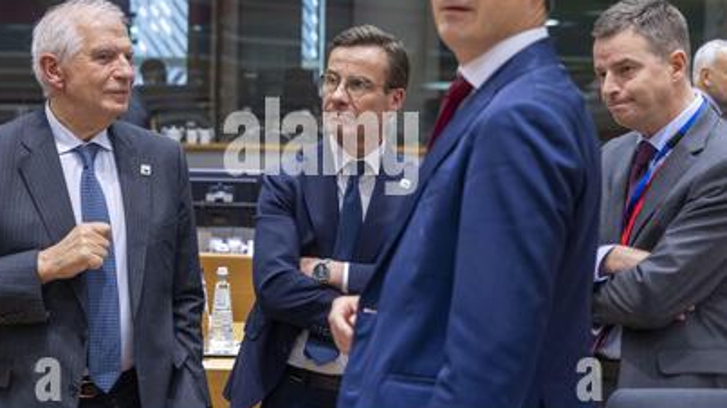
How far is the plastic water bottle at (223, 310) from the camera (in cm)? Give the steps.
Edges: (222, 266), (222, 356)
True size ≈ 29.5 cm
Size in the image = 356 - 266 = 90 px
Focal length ≈ 1210 px
Distance from the camera = focal length · true size / size in the image = 1210 · 29.5 / 90 = 396.6 cm
